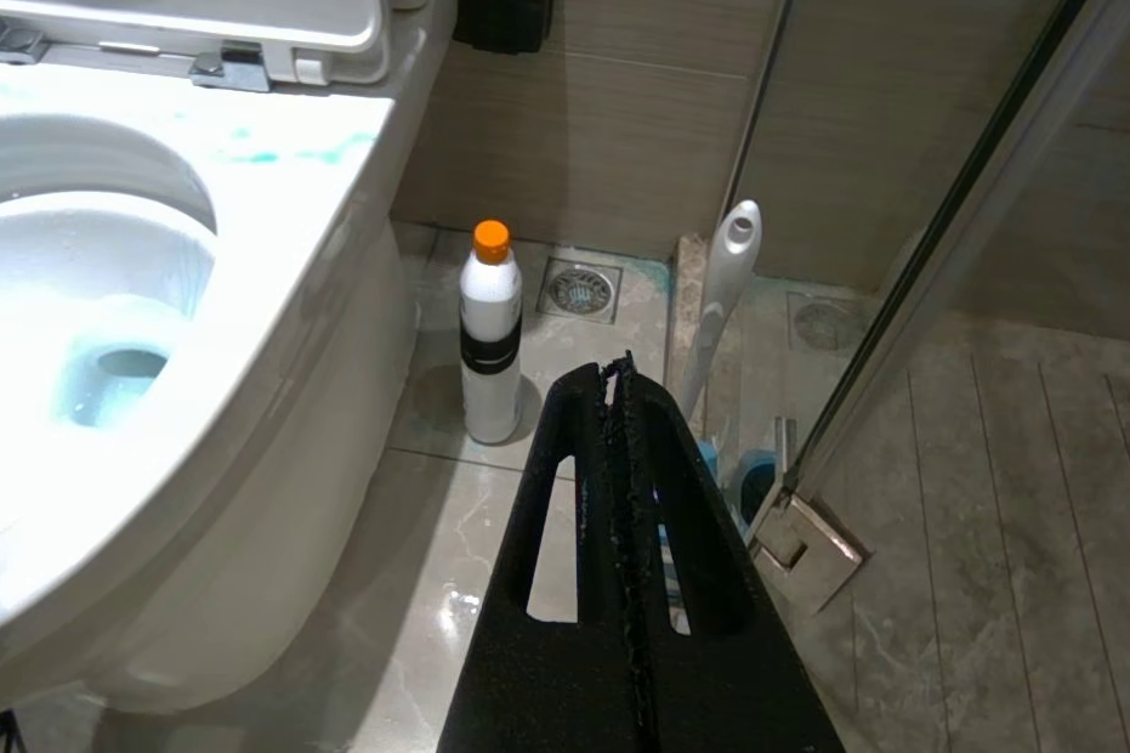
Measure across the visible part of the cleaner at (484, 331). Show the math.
Physical size ≈ 5.9 cm
Endpoints: (459, 331), (521, 331)
Size in the image = 521 − 459 = 62 px
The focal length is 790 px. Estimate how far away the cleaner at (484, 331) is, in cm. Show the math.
Depth = focal length × physical size ÷ size in the image = 790 × 5.9 ÷ 62 = 75.2 cm
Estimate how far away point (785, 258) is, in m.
0.964
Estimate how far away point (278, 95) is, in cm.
56.7
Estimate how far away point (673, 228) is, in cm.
101.4
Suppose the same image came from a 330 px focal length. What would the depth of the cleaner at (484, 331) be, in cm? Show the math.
Depth = focal length × physical size ÷ size in the image = 330 × 5.9 ÷ 62 = 31.4 cm
